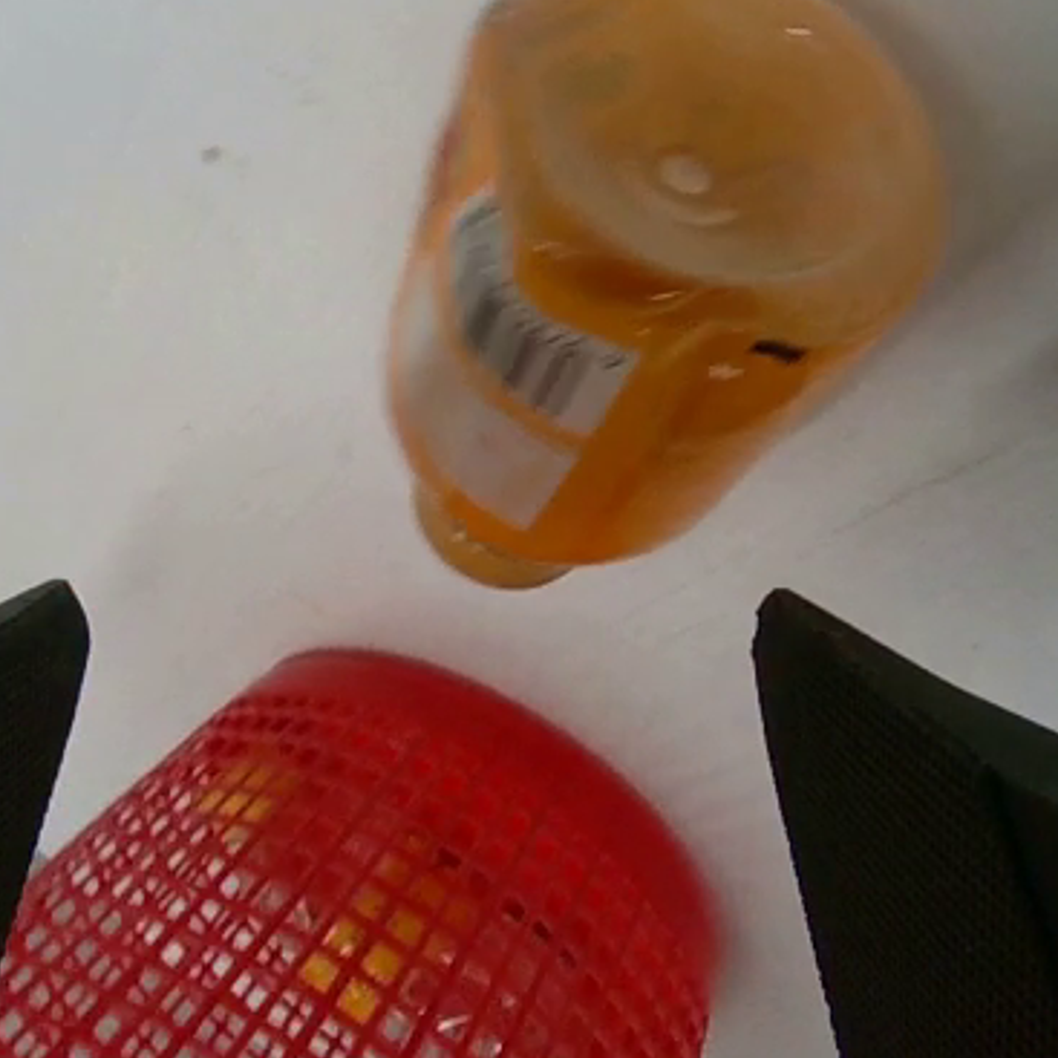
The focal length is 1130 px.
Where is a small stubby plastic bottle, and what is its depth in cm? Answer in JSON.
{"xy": [687, 200], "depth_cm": 14.0}
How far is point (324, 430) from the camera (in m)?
0.271
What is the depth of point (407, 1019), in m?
0.253
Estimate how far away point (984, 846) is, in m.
0.084
